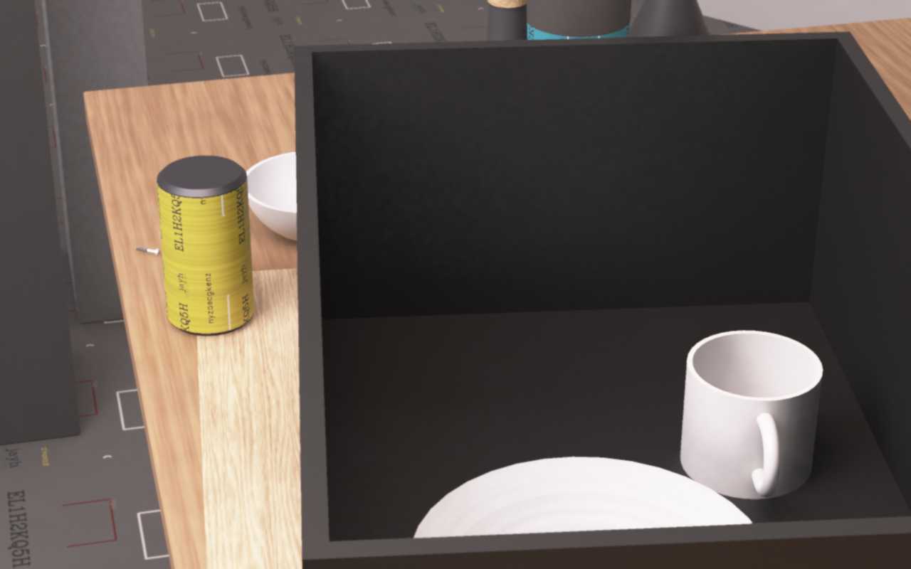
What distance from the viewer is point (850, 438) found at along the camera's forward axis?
1340mm

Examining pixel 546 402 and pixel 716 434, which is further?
pixel 546 402

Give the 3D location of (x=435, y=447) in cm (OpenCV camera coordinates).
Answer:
(-1.4, 11.1, 132.8)

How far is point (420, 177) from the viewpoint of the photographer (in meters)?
1.428

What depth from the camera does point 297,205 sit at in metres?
1.164

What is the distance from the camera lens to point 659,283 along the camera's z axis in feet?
4.879

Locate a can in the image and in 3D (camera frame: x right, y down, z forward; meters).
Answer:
(206, 245), at (-0.181, -0.029, 1.421)

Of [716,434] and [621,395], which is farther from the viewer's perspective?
[621,395]

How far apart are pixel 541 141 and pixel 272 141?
41.5 centimetres

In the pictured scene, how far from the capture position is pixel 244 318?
4.816 ft

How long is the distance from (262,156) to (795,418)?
2.143 feet

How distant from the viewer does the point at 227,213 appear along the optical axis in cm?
141.6

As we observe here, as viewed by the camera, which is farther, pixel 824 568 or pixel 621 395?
pixel 621 395

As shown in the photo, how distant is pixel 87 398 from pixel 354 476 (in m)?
1.698

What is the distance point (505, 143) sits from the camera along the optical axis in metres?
1.420

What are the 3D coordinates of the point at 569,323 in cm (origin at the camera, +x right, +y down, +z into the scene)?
(8.6, 3.0, 147.5)

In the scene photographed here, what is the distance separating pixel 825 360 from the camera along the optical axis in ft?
4.691

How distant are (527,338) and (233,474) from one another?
0.266 metres
